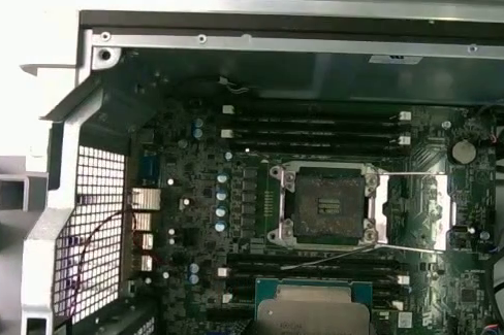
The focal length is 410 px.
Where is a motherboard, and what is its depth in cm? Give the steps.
Pixel: (357, 192)
Edge pixels: (133, 232), (492, 243)
Size in pixels = √((492 - 133)² + (243 - 232)²) = 359 px
True size ≈ 30.1 cm
Distance = focal length × true size / size in pixels = 410 × 30.1 / 359 = 34.4 cm
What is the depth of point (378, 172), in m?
0.351
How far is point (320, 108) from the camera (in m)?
0.354
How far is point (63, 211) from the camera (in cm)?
21.7
